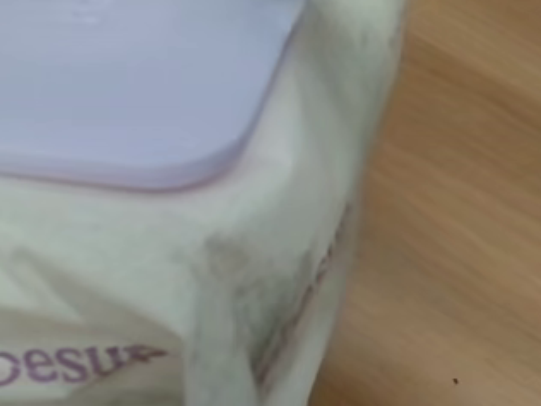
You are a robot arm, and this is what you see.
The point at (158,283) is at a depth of 91 mm.
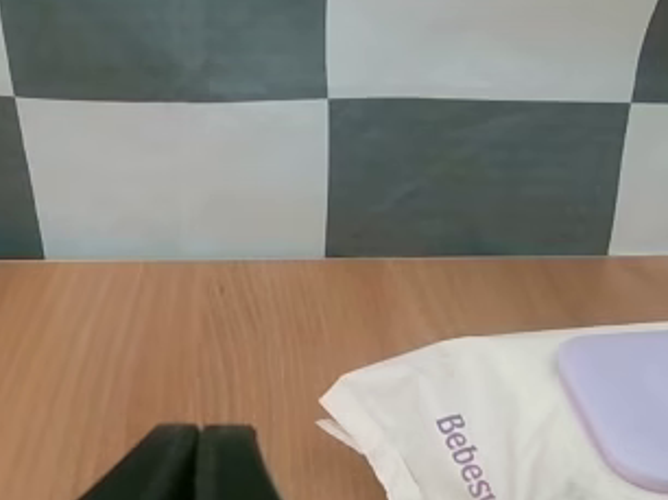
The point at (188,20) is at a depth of 388 mm.
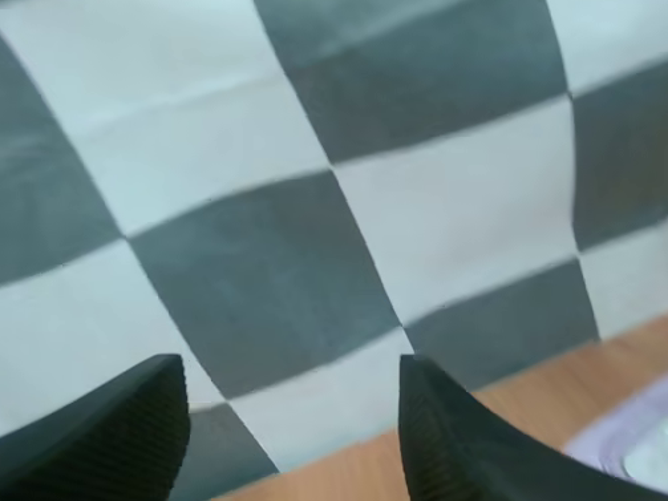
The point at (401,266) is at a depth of 367 mm.
